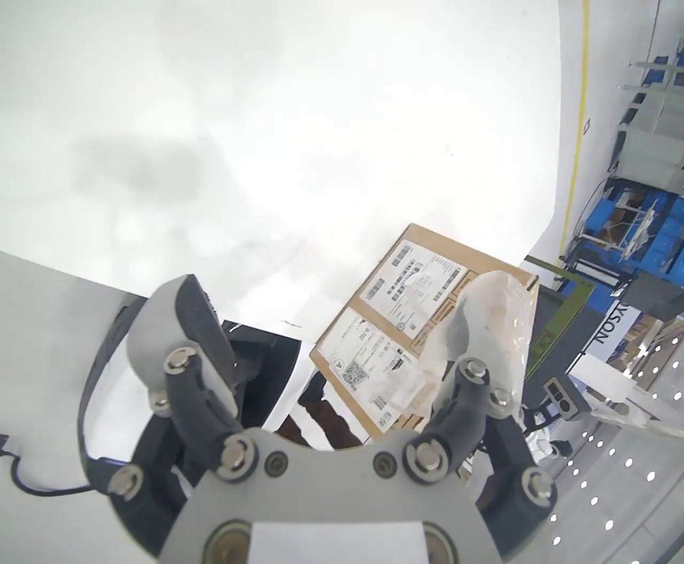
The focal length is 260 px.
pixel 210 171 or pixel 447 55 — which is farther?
pixel 447 55

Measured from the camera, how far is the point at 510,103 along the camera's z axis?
13.76 inches

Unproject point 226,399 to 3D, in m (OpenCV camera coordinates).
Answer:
(-0.037, 0.040, 0.088)

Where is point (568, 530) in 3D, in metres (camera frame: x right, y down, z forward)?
(4.472, 4.666, 4.157)

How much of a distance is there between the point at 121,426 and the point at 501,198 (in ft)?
3.123

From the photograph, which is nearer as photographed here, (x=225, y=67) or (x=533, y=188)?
(x=225, y=67)

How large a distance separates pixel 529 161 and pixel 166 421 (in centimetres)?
65.1

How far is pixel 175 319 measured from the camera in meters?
0.086

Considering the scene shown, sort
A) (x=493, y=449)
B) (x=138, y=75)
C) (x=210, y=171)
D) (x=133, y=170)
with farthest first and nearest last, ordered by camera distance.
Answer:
1. (x=210, y=171)
2. (x=133, y=170)
3. (x=138, y=75)
4. (x=493, y=449)

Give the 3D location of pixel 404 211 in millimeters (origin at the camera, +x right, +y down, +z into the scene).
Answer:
(94, -96, 335)

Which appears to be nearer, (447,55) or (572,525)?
(447,55)

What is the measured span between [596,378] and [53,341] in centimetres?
683.3

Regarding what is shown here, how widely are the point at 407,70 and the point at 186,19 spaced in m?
0.192

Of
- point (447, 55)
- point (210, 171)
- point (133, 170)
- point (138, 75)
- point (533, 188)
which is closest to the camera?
point (138, 75)

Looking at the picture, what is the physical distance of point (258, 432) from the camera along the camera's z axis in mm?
65

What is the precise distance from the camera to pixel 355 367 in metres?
0.321

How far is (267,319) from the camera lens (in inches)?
11.44

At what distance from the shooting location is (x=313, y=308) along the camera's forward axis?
326mm

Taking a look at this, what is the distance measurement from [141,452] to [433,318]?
281mm

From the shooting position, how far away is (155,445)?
72 mm

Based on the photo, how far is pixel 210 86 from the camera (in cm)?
15.9

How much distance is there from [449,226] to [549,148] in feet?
1.055

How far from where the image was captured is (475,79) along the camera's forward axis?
0.944ft
